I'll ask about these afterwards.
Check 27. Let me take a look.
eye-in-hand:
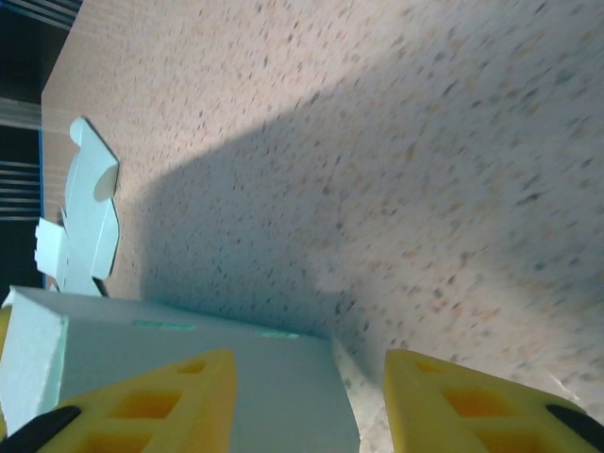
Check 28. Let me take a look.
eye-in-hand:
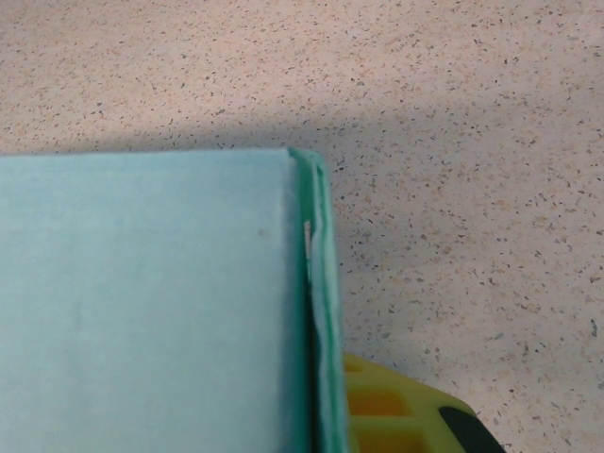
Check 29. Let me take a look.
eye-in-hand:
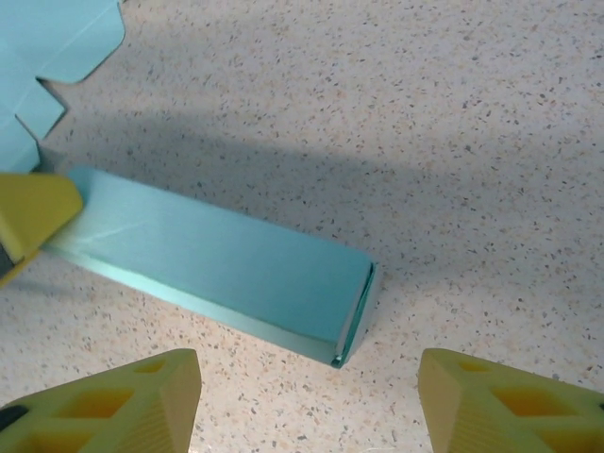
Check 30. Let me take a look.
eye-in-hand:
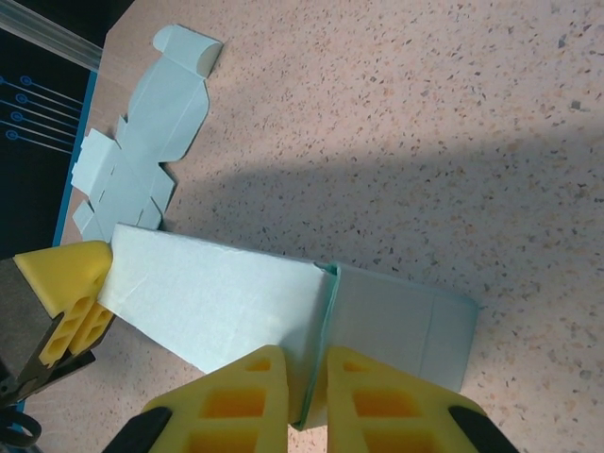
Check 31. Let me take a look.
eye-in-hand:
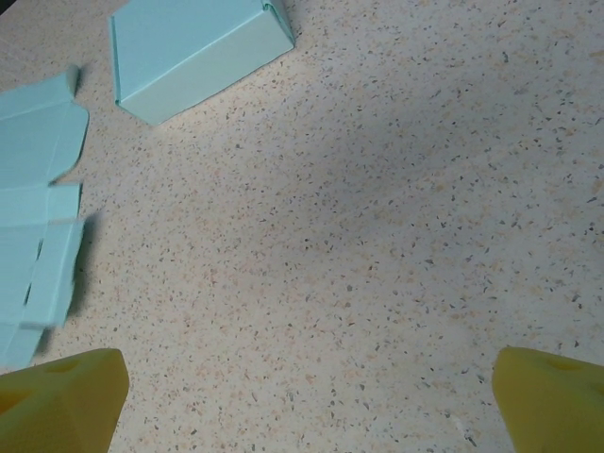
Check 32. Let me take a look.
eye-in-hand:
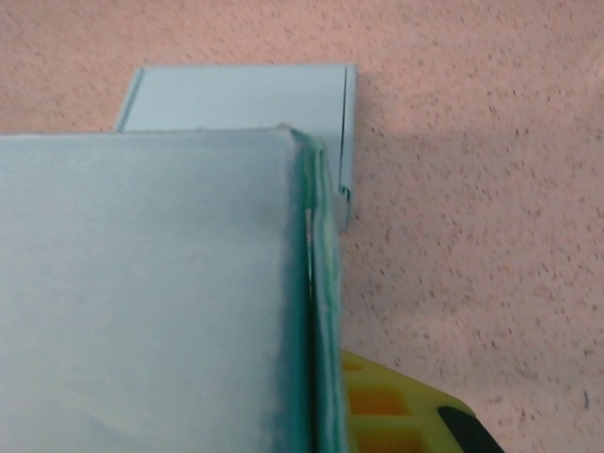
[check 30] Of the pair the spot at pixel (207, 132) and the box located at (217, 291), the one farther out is the spot at pixel (207, 132).
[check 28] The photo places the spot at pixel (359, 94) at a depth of 9.9 inches.
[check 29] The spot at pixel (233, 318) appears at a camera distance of 5.3 inches.
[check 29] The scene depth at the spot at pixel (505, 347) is 8.3 inches.
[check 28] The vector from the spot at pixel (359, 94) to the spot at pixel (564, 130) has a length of 4.9 inches.
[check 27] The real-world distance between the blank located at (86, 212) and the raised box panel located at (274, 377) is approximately 16.0 inches.
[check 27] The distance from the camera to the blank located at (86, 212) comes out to 17.4 inches.
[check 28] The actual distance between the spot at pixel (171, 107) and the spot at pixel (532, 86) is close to 9.8 inches.
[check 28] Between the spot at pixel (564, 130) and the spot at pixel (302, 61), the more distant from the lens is the spot at pixel (302, 61).
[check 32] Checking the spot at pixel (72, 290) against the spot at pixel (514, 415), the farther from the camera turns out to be the spot at pixel (514, 415).
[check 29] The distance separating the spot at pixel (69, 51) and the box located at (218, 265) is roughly 12.5 inches.
